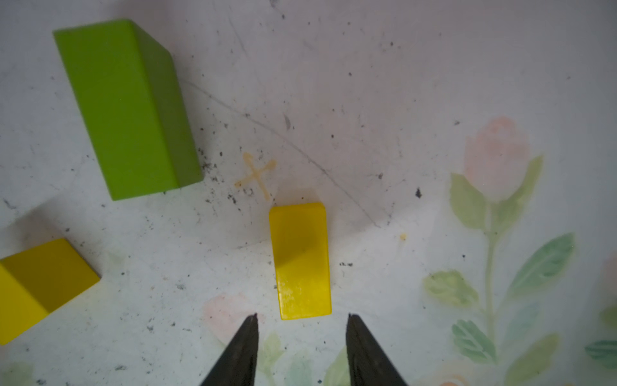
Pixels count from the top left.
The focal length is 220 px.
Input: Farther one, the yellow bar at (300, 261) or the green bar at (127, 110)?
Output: yellow bar
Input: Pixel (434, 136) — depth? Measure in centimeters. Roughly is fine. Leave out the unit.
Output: 12
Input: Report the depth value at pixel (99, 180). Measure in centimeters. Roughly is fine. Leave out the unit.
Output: 12
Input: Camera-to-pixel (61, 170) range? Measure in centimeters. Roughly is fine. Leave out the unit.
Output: 11
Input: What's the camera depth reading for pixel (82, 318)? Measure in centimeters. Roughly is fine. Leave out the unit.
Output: 13
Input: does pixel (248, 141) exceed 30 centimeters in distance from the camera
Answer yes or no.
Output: No
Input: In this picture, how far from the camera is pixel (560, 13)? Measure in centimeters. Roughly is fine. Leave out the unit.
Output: 11
